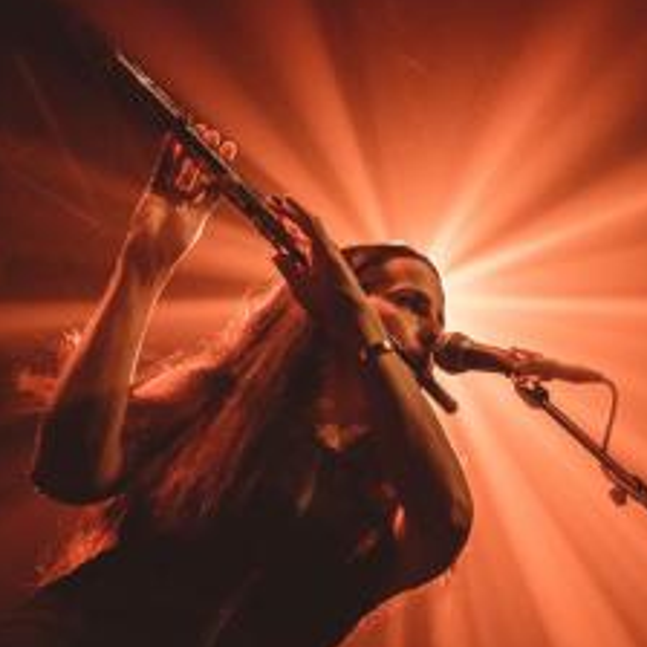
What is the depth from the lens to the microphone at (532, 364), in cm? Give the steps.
Edges: (433, 360), (604, 374)
Actual span across the view ≈ 37.7 cm
Span in pixels = √((604 − 433)² + (374 − 360)²) = 172 px
Focal length ≈ 960 px
Distance = focal length × actual span ÷ span in pixels = 960 × 37.7 ÷ 172 = 210.4 cm
